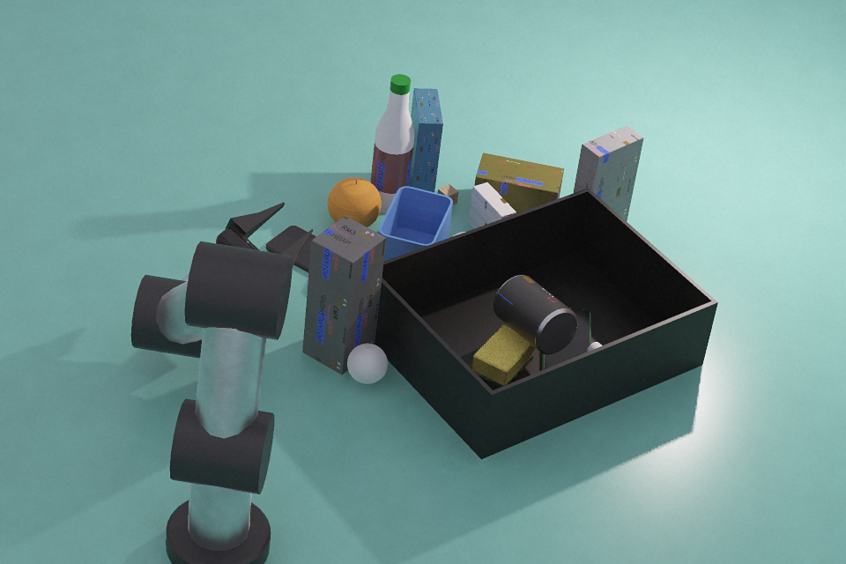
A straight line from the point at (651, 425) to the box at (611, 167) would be 0.44m long.
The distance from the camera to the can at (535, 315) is 2.91m.
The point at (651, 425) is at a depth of 2.91m.
